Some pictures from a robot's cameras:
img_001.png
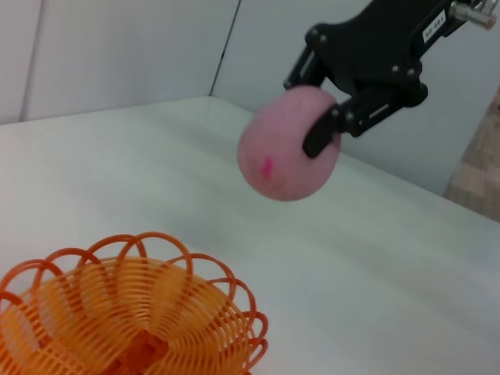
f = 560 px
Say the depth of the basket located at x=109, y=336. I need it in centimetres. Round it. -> 29 cm.
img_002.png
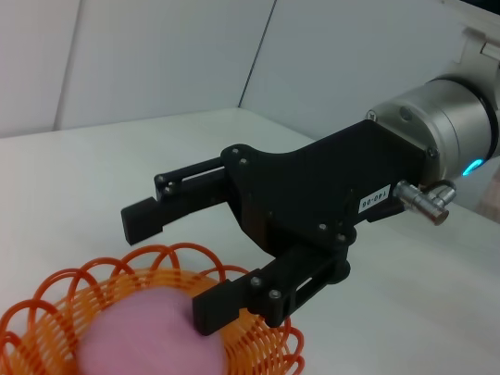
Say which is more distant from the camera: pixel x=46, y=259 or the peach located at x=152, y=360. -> Pixel x=46, y=259.
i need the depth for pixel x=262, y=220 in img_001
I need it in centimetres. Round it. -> 52 cm.
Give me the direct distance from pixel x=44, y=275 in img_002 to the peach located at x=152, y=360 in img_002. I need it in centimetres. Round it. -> 15 cm.
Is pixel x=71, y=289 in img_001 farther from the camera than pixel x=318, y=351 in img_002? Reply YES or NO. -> NO.
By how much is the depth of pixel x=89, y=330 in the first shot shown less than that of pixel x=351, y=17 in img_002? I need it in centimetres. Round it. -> 54 cm.
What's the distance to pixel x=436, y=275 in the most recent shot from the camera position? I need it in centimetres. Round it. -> 54 cm.
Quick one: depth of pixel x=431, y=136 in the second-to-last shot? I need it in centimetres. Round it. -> 82 cm.
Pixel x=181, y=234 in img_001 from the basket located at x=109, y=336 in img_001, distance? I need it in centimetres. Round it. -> 16 cm.
